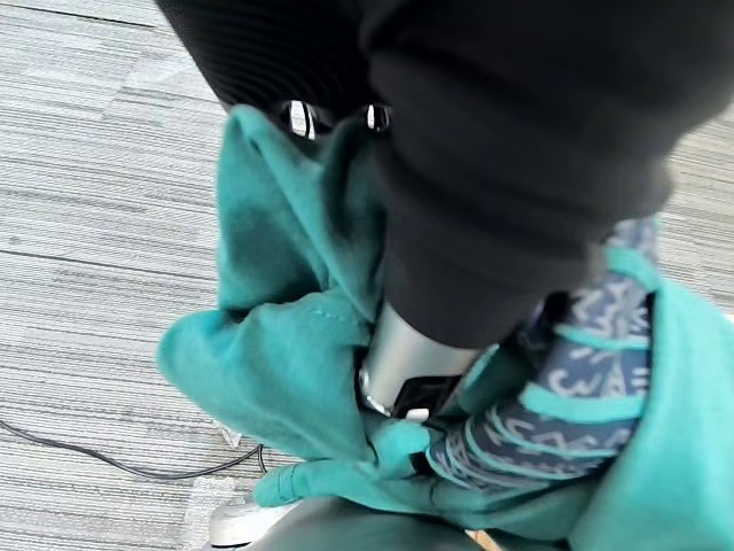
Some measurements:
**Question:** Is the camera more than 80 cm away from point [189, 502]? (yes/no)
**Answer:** No

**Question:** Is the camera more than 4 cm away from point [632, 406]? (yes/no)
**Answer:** Yes

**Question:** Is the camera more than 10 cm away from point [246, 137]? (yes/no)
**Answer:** No

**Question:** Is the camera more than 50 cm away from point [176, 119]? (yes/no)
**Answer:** Yes

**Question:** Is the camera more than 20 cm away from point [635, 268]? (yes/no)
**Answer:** No

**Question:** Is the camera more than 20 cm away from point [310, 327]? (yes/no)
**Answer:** No

